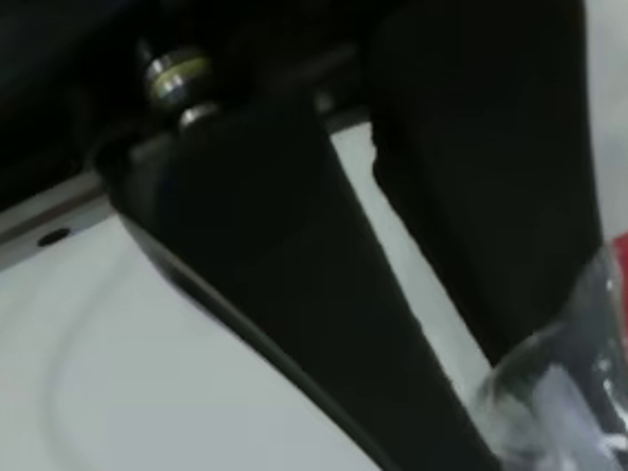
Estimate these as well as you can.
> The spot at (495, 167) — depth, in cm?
15.5
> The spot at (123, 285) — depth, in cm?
34.2
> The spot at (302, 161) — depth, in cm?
14.2
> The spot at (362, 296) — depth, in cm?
14.4
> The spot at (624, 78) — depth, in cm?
29.9
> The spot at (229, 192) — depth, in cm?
14.0
